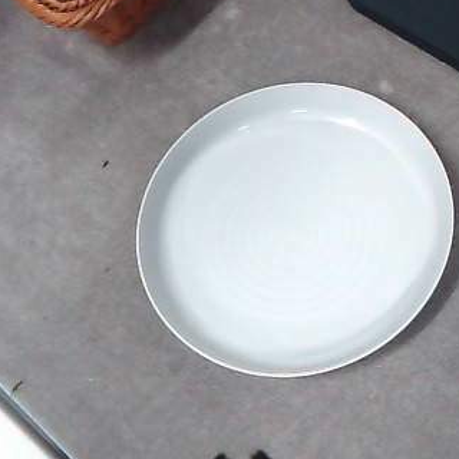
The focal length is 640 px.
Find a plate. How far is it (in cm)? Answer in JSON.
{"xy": [294, 221], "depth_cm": 39.4}
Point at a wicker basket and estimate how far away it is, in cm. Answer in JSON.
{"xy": [109, 6], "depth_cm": 40.2}
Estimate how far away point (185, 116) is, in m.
0.437
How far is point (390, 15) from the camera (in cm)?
41.4
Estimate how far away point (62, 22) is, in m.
0.406
